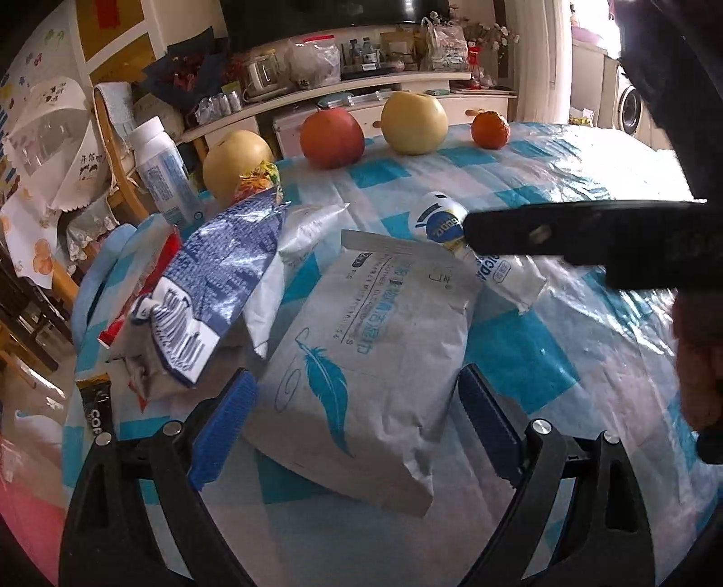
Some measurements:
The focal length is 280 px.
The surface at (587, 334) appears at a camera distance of 0.12 meters.
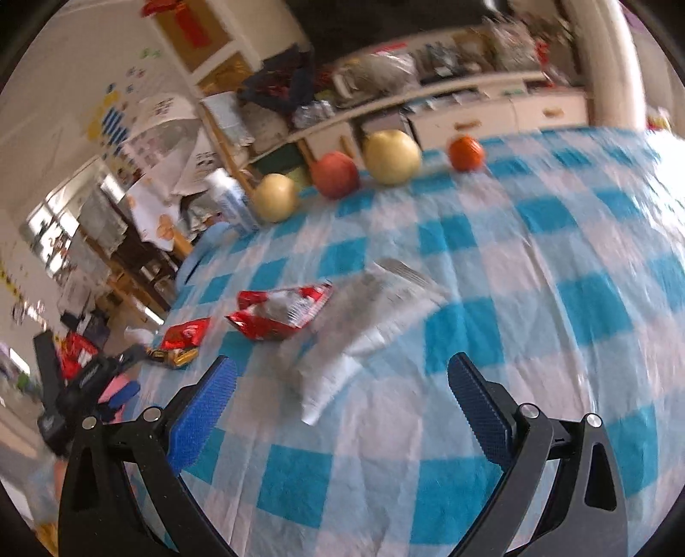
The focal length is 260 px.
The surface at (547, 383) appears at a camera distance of 0.12 meters.
